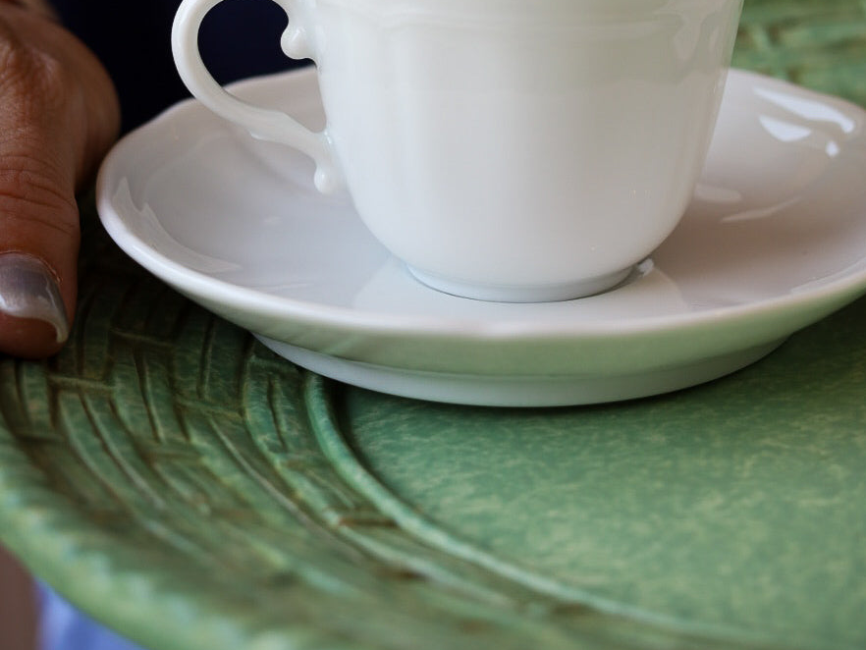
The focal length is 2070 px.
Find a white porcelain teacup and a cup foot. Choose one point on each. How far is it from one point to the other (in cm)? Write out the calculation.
White porcelain teacup: at (503, 63), depth ≈ 33.2 cm
Cup foot: at (522, 291), depth ≈ 35.7 cm
Difference across the image ≈ 3.8 cm
Depth difference = 35.7 - 33.2 = 2.5 cm
Straight-line distance = sqrt(difference across the image^2 + depth difference^2) = sqrt(3.8^2 + 2.5^2) = 4.5 cm
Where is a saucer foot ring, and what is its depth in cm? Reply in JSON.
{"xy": [517, 385], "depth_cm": 32.6}
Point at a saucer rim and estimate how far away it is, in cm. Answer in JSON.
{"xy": [514, 324], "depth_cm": 30.8}
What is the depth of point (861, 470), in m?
0.318
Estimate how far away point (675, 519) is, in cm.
30.7
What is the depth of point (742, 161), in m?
0.414
